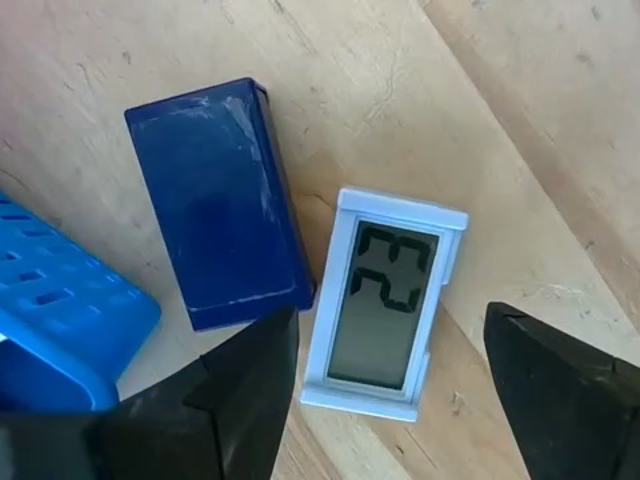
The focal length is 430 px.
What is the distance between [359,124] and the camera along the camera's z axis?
4.92 inches

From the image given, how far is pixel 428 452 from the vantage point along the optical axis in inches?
5.60

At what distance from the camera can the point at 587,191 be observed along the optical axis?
12.3 cm

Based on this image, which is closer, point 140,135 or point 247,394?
point 247,394

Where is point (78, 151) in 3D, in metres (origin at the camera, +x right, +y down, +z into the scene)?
(-0.071, -0.026, 0.133)

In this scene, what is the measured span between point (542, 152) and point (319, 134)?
0.066 meters

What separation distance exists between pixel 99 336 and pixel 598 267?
0.138m

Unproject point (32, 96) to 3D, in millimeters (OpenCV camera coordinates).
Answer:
(-83, -41, 131)

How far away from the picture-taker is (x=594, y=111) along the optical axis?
0.119 metres

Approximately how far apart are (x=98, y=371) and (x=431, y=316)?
8.1cm

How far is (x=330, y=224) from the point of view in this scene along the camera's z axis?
13.1 cm

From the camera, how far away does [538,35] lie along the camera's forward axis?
0.381 feet

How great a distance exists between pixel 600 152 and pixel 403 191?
5.9cm

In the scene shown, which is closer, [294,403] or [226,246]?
[226,246]

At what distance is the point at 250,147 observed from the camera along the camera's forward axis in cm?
11.2

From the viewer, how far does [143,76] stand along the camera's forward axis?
0.128 meters

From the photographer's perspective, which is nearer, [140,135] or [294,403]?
[140,135]
